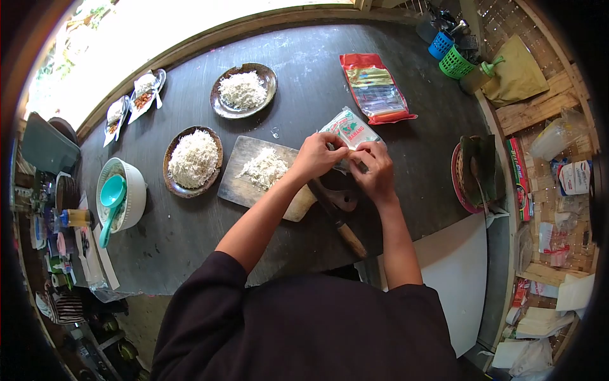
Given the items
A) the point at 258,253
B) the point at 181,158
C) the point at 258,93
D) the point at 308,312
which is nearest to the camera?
the point at 308,312

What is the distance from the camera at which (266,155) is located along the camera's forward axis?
1.422ft

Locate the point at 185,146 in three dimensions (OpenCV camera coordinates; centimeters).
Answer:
(-30.9, -13.1, 41.2)

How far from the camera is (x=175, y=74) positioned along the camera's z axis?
1.525 ft

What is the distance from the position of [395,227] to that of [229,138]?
17.40 inches

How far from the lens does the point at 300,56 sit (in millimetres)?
472

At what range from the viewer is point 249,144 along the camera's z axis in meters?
0.439

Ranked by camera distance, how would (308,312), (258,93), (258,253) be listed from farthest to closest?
(258,93)
(258,253)
(308,312)

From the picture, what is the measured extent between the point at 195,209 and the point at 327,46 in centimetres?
62.0

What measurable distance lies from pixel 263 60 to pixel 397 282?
27.09 inches

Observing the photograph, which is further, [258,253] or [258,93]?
[258,93]

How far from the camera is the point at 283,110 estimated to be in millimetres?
460

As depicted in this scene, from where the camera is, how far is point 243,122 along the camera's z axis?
45.1 centimetres

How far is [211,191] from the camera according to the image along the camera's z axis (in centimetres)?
43.5

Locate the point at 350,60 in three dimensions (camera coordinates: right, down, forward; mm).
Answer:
(124, -396, 448)

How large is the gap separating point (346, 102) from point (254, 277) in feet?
1.659

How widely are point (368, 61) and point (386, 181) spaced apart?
383 mm

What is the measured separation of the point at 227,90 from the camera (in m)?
0.433

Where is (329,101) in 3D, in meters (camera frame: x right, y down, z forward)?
(0.059, -0.253, 0.465)

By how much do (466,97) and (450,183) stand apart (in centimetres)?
39.0

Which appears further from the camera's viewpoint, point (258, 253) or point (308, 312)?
point (258, 253)

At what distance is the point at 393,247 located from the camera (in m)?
0.368
